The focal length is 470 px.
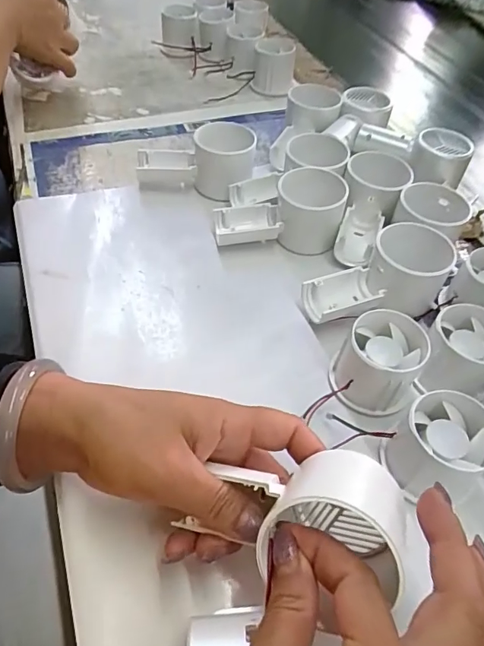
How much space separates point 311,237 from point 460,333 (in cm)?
14.6

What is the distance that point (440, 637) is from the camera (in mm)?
167

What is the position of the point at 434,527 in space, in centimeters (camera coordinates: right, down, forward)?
(8.0, 8.6, 19.7)

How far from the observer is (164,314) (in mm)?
370

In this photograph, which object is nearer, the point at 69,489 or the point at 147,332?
the point at 69,489

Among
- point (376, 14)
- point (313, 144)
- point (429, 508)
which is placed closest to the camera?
point (429, 508)

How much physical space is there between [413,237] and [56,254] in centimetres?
29.5

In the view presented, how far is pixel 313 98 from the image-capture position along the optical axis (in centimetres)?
51.7

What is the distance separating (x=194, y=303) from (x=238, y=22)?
480 mm

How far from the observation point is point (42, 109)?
1.809 feet

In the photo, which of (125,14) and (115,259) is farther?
(125,14)

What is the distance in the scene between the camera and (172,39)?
0.669 m

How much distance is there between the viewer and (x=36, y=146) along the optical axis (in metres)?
0.496

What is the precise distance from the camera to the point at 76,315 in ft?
1.195

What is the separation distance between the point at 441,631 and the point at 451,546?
3.2cm

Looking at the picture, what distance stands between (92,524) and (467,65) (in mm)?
1088

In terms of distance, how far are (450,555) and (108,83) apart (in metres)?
0.627

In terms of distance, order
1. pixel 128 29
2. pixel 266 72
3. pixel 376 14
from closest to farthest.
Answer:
1. pixel 266 72
2. pixel 128 29
3. pixel 376 14

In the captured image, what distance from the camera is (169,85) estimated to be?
2.007ft

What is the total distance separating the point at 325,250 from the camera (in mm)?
423

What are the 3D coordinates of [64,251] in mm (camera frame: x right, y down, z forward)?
(-151, -60, 394)

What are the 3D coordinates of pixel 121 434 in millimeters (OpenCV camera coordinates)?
(-55, 51, 216)

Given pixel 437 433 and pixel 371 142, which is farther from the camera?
pixel 371 142
